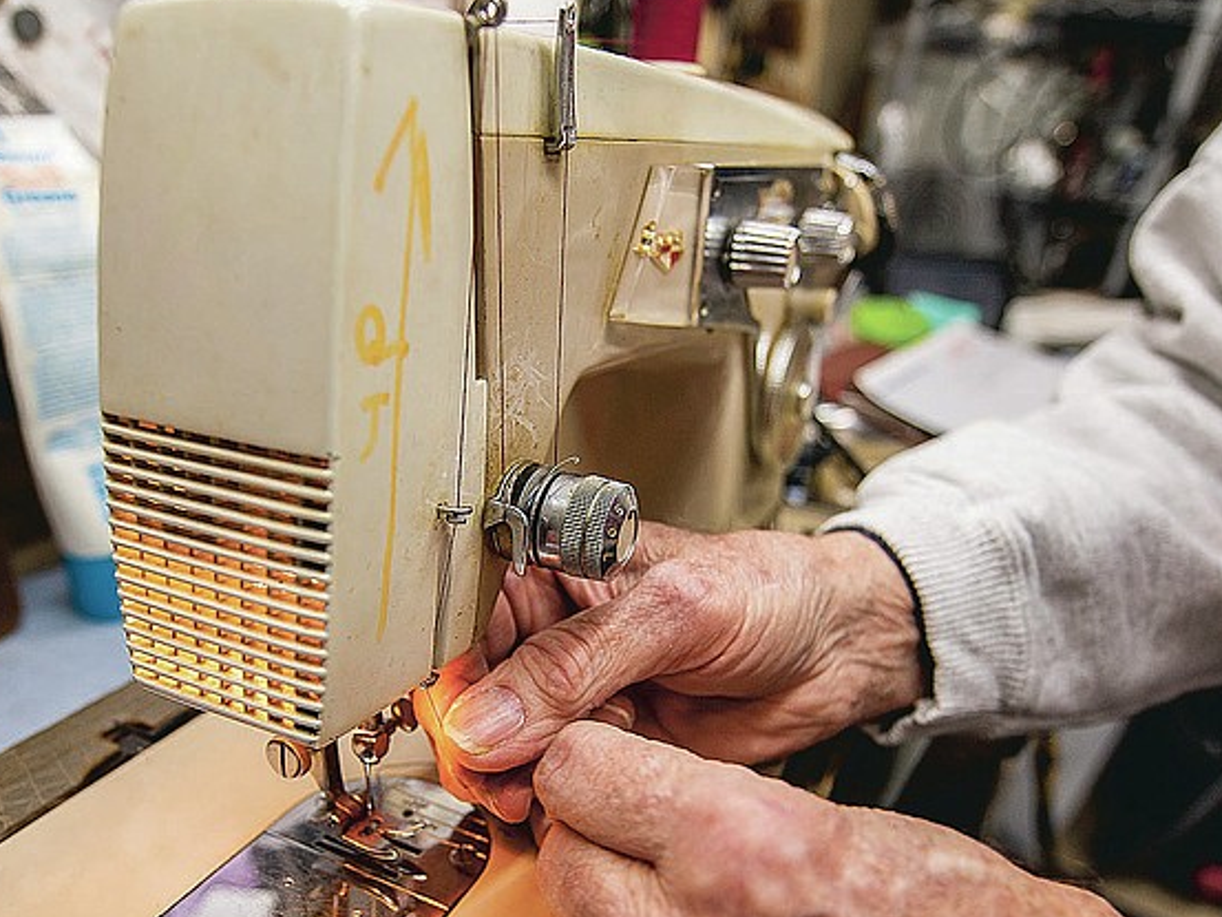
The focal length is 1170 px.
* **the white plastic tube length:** 7.0in.
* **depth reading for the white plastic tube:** 16.0in.
